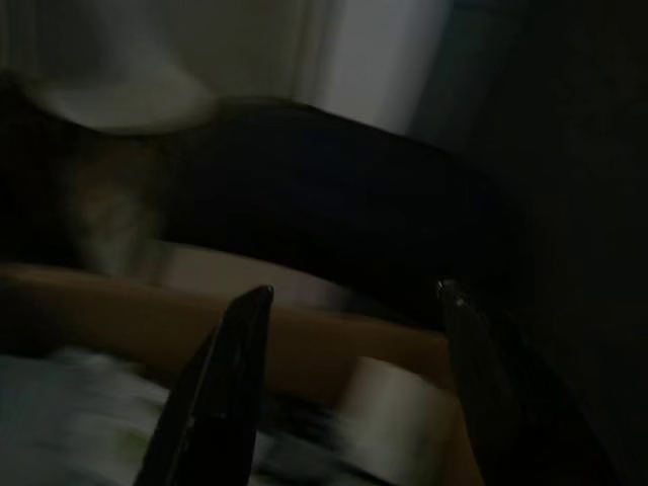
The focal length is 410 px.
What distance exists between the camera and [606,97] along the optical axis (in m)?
0.36

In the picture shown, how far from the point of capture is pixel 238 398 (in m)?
0.07

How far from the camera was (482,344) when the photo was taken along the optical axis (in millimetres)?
81

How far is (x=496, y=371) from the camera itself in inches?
2.97

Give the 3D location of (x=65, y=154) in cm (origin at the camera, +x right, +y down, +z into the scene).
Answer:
(-51.2, -16.5, 80.1)

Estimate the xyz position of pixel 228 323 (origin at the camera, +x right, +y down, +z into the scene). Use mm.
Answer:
(-20, 18, 85)

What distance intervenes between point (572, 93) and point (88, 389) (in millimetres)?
516

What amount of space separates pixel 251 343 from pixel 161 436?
0.02 metres

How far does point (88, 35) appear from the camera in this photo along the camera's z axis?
0.85 meters

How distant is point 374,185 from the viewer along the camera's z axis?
1.363 feet

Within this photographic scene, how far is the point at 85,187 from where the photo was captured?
780mm

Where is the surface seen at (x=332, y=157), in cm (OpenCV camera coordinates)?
(0.8, -8.3, 41.9)

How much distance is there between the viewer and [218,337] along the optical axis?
82 millimetres

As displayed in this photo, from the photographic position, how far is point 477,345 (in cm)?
8.3
